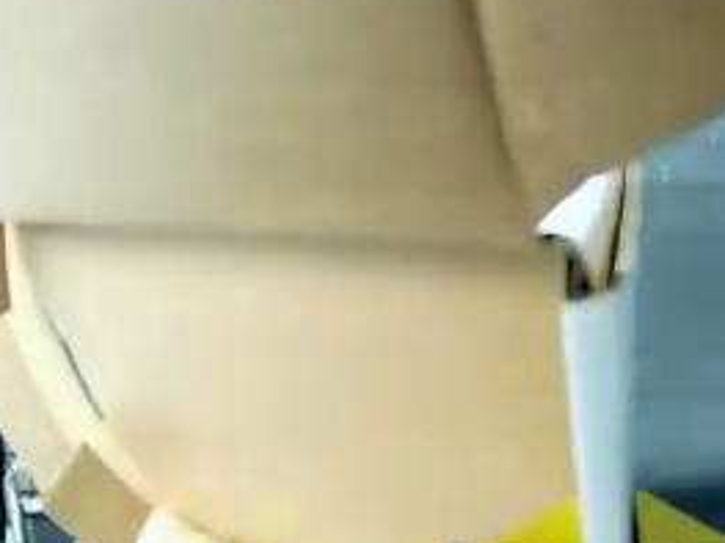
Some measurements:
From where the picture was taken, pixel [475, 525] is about 12.4 cm away.
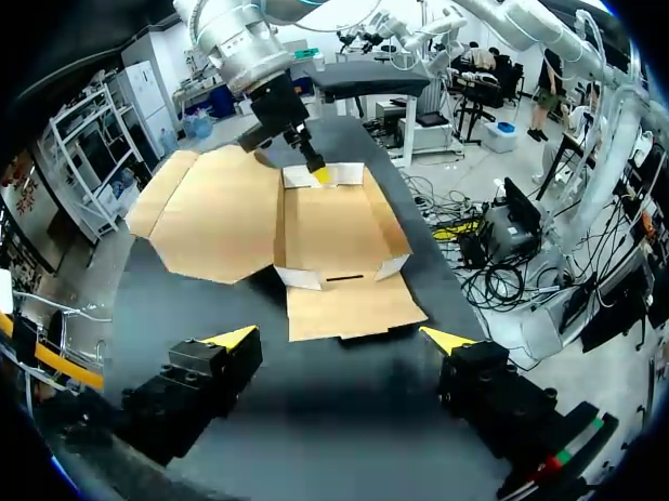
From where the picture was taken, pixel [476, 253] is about 101.7 cm away.
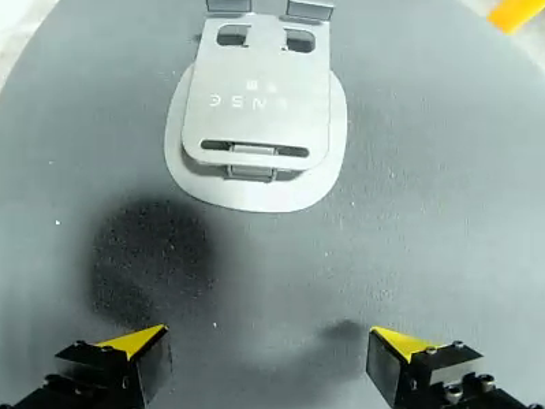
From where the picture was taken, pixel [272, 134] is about 11.1 cm away.
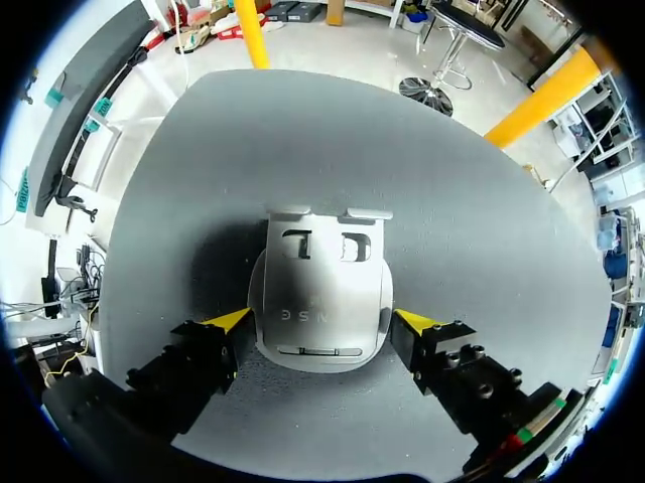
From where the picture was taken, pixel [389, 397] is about 10.9 cm away.
